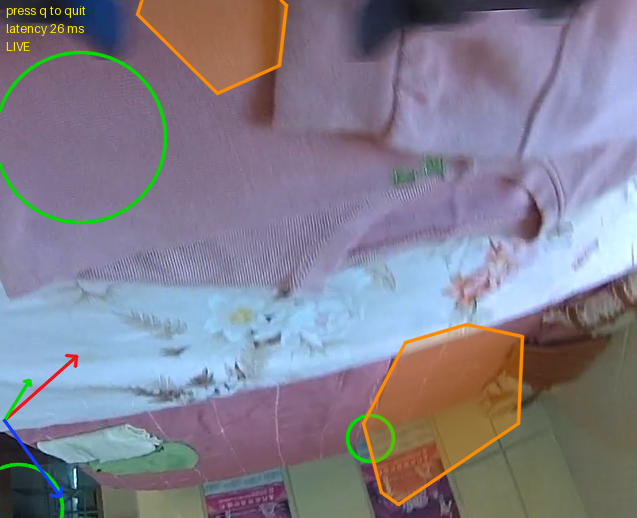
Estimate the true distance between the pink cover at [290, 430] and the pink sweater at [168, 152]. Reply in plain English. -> approx 135.3 centimetres
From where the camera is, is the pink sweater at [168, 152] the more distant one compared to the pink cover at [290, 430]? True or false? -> False
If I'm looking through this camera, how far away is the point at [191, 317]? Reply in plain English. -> Roughly 32.6 centimetres from the viewpoint.
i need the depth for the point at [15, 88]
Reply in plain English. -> Around 15.6 centimetres.
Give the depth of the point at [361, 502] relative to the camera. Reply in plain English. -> Maybe 222.0 centimetres.
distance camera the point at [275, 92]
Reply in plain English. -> Close to 19.8 centimetres.
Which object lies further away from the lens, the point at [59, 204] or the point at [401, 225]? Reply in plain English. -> That would be the point at [401, 225].
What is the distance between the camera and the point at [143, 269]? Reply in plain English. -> 26.4 centimetres from the camera.
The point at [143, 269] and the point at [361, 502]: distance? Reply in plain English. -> It's about 229.6 centimetres.
